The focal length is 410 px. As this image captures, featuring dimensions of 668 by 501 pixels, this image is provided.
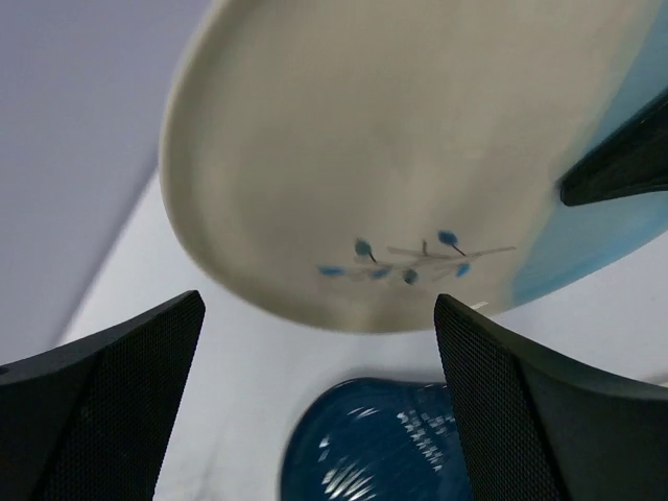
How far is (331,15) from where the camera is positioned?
0.292ft

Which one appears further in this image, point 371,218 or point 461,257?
point 461,257

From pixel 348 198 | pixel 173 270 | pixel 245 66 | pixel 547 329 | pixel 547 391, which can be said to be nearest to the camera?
pixel 547 391

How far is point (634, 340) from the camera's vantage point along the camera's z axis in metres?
0.376

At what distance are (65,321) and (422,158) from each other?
0.486 metres

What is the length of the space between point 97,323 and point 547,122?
19.27 inches

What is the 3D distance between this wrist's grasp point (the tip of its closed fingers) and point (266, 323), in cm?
29.6

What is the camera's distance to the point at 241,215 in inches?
5.15

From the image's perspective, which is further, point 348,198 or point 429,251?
point 429,251

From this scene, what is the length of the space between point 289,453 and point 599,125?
0.338 meters

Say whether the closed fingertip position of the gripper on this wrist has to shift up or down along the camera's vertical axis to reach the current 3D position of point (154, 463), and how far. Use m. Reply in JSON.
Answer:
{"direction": "down", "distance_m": 0.041}

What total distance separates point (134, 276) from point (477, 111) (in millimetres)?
459

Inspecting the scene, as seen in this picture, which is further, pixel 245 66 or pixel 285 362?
pixel 285 362

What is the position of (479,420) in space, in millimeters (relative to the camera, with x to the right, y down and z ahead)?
(38, 43, 104)

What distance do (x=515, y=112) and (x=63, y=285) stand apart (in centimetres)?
48.8

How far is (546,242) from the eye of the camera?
0.166 metres

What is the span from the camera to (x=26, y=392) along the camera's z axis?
66 mm

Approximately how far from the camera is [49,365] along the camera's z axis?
8.0cm

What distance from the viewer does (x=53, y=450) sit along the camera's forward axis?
0.073m

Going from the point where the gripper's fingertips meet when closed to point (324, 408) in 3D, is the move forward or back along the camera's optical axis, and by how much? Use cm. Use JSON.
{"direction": "forward", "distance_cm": 21.5}

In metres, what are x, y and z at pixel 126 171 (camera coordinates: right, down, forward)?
(-0.249, -0.099, 0.492)

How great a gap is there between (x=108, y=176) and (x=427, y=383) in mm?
414

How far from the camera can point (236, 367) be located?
42.0 centimetres

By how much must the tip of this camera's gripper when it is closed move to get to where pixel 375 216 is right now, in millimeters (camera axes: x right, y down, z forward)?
(21, -30, -8)

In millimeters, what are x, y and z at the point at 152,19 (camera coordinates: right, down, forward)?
(-210, -273, 471)

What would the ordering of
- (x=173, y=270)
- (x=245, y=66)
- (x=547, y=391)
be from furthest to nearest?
(x=173, y=270), (x=245, y=66), (x=547, y=391)

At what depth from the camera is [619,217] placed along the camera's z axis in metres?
0.154
